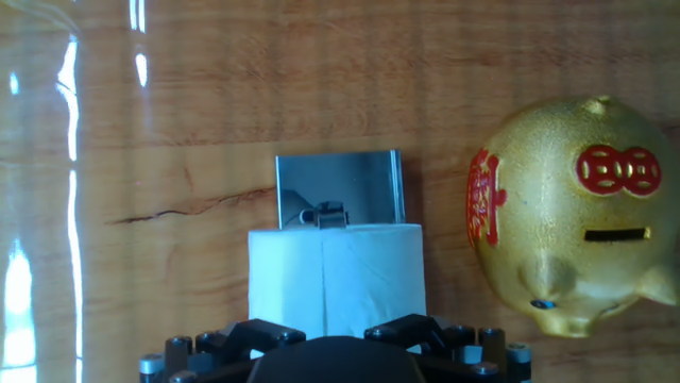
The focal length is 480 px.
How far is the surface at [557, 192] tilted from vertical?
around 62 degrees
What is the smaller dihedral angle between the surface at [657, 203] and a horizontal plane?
around 18 degrees
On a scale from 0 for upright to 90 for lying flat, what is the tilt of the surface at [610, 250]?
around 73 degrees
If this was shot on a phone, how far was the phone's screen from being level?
around 3 degrees
